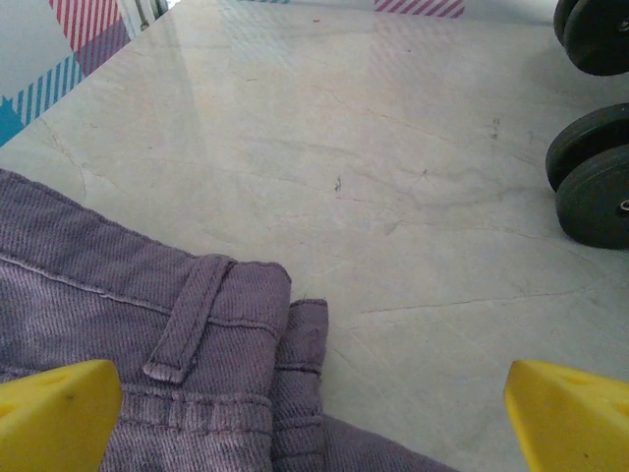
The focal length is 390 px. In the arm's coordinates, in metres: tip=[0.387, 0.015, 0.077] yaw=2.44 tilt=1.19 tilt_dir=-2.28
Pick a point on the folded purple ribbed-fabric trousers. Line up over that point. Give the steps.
Folded purple ribbed-fabric trousers: pixel (147, 324)
Going straight down, the gripper lands at: (310, 421)
Gap right in the picture ≈ -0.054 m
Gap up in the picture ≈ 0.028 m
Picture right, in the arm's axes = (cos(yaw), sin(yaw)) = (cos(2.44), sin(2.44)) = (-0.764, 0.645)
Picture up, in the arm's axes = (-sin(yaw), cos(yaw)) = (-0.645, -0.764)
Move = gap right * picture right + gap up * picture up = -0.054 * (-0.764, 0.645) + 0.028 * (-0.645, -0.764) = (0.023, -0.056) m
Target = tip + move = (0.387, 0.015) + (0.023, -0.056) = (0.410, -0.041) m
Distance to move = sqrt(0.023^2 + (-0.056)^2) = 0.061 m
Lined up to begin with (within 0.02 m)? 0.061 >= 0.02, so no
